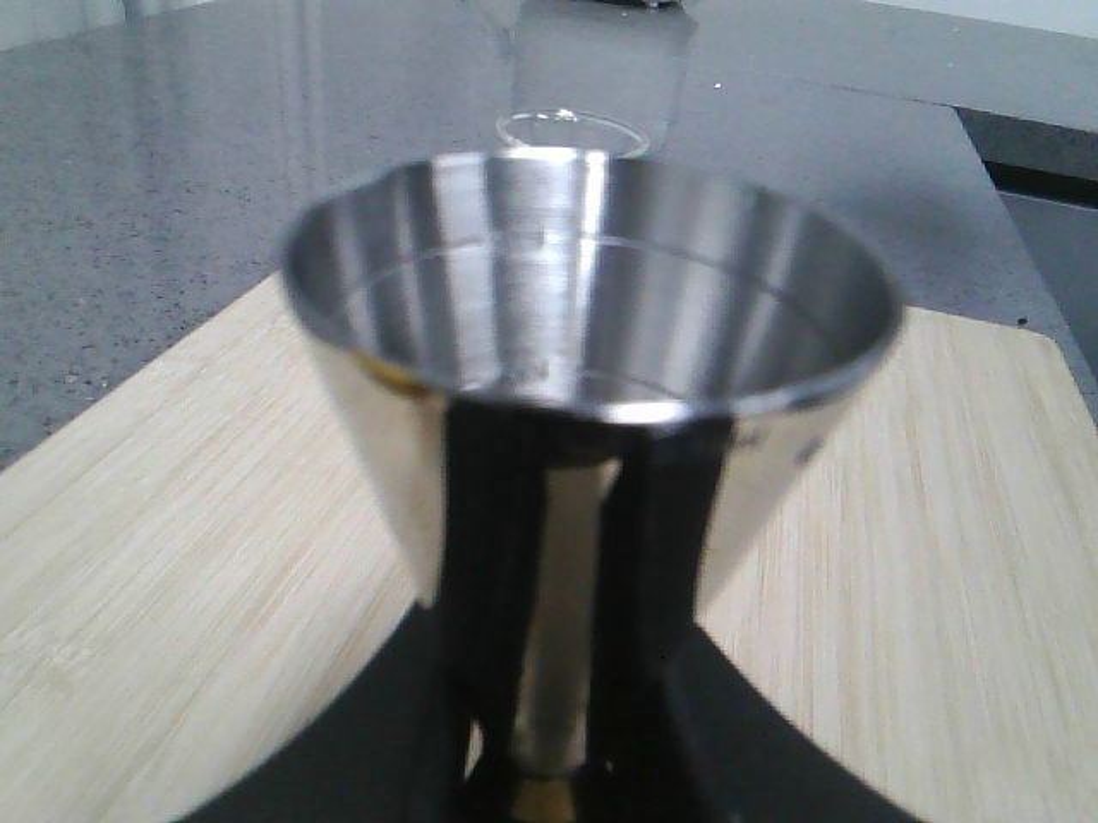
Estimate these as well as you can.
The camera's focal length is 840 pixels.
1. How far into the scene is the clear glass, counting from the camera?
The camera is 21.2 inches from the clear glass.
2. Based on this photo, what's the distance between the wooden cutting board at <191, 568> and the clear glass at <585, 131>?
It comes to 16.5 inches.
